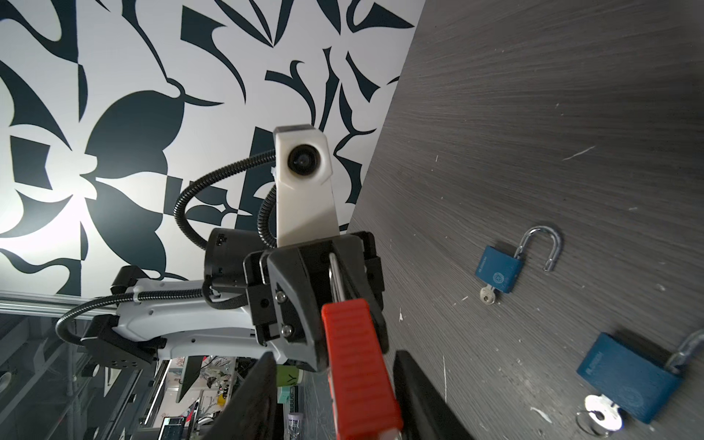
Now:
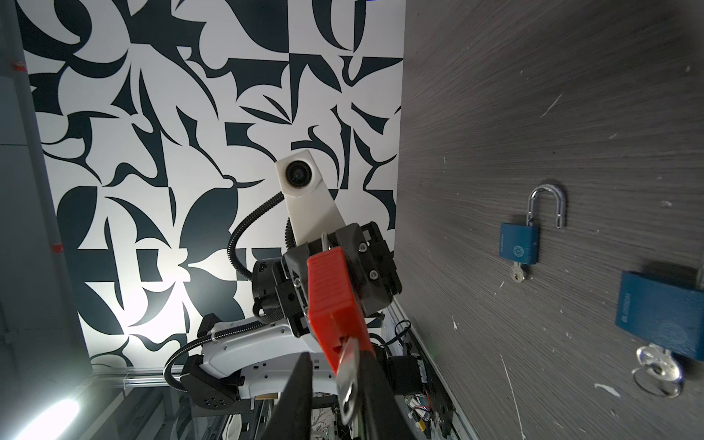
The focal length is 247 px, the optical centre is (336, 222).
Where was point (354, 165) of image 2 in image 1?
[331, 124]
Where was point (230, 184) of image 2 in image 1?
[175, 93]
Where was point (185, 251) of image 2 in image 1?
[93, 159]
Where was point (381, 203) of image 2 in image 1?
[346, 173]
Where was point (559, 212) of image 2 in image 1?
[552, 257]
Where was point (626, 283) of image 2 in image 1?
[602, 343]
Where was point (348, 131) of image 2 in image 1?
[335, 83]
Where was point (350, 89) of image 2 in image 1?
[351, 35]
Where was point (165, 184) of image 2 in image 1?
[73, 57]
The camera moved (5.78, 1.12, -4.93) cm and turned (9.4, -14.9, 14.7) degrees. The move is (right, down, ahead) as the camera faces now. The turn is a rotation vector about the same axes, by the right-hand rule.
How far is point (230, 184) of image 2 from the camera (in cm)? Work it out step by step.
Same point in image 1: (175, 93)
Lens distortion: small, but non-square pixels can throw off triangulation
Depth ≈ 69.7 cm
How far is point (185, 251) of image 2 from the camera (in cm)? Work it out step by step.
Same point in image 1: (93, 159)
Lens distortion: small
Corrected for the turn = (93, 159) rotated by (-9.4, 14.9, -14.7) degrees = (195, 252)
Disparity in x = 195 - 185 = 10 px
Pixels from centre = 195 - 336 = -141 px
Depth = (focal length * move right - pixels from centre * move ahead) / disparity = (247 * 5.78 - (-141) * (-4.93)) / 10 = (1427.66 - 695.13) / 10 = 732.53 / 10 = 73.3 cm
